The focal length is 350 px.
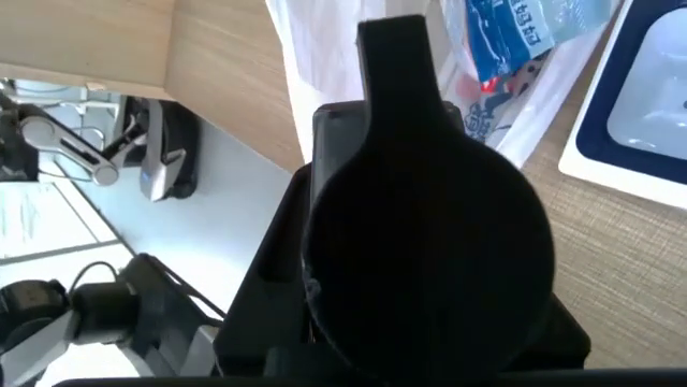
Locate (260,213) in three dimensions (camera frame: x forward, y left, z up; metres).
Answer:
(1.512, 0.349, -0.086)

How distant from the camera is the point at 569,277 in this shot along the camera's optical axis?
9.53 inches

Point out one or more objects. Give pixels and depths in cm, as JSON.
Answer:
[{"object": "bag", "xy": [311, 65], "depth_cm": 19.4}]

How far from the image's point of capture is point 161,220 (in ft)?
6.615

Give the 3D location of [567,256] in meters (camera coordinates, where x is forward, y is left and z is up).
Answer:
(0.242, -0.157, -0.044)

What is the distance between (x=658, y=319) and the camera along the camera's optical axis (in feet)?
0.707

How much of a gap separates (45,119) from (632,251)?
1722 mm

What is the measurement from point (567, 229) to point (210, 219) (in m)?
1.688

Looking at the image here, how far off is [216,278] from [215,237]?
206mm

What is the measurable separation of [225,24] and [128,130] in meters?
1.472

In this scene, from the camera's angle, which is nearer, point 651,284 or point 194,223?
point 651,284

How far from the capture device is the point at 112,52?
51.9 cm

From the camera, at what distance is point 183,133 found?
1615mm

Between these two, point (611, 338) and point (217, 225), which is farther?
point (217, 225)

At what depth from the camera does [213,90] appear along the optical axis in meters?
0.481

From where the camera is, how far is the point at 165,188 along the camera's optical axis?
64.95 inches

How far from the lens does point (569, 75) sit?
18.8 cm

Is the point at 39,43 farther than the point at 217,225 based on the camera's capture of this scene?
No
